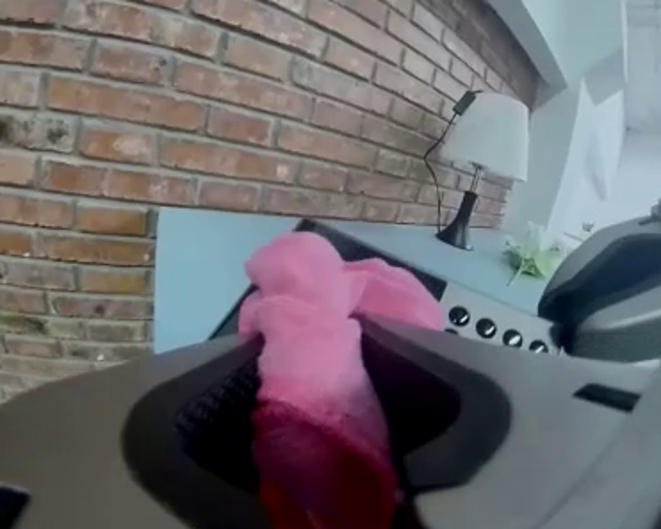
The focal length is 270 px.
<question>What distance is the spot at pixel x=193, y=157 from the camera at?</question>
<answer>about 34.7 centimetres</answer>
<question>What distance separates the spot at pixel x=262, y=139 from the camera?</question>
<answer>about 39.3 centimetres</answer>
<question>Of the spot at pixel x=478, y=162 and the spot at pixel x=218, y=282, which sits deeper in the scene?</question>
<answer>the spot at pixel x=478, y=162</answer>
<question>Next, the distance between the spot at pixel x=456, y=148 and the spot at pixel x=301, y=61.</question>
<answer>about 37.9 centimetres</answer>
